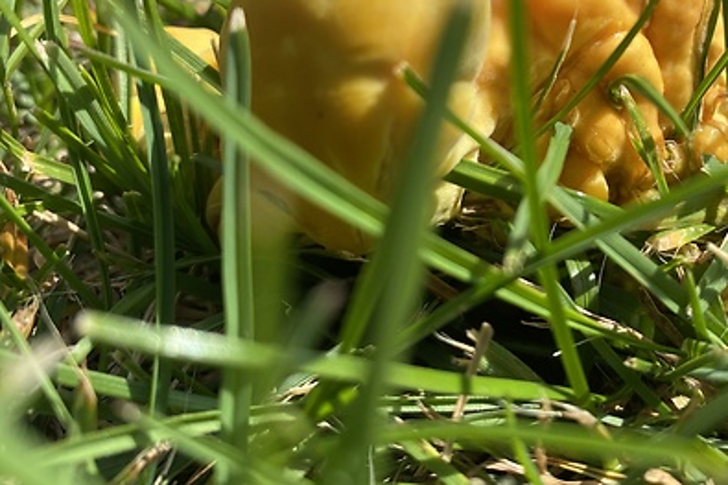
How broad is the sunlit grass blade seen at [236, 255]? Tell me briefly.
About 0.4 cm, judging by the image.

